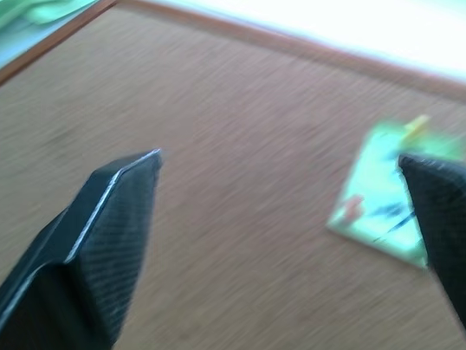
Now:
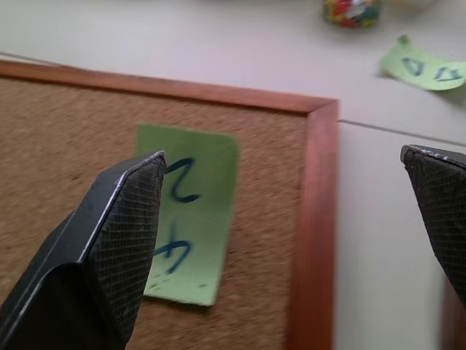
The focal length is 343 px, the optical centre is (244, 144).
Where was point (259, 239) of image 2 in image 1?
hidden
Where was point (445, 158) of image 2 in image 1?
on the gripper
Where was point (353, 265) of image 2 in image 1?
out of view
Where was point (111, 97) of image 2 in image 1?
[315, 64]
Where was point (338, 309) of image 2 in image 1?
out of view
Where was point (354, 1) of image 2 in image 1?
out of view
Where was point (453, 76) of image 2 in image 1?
out of view
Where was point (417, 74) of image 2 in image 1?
out of view
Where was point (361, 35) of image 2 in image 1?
out of view
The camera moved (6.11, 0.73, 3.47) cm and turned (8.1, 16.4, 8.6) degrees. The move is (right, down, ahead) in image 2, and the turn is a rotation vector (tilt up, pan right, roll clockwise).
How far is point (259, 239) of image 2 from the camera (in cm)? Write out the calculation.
Match in image 1: hidden, so can't triangulate
Depth ≈ 15.4 cm
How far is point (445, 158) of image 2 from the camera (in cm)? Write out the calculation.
Match in image 1: it moves with the camera, so can't triangulate
Depth ≈ 8.2 cm
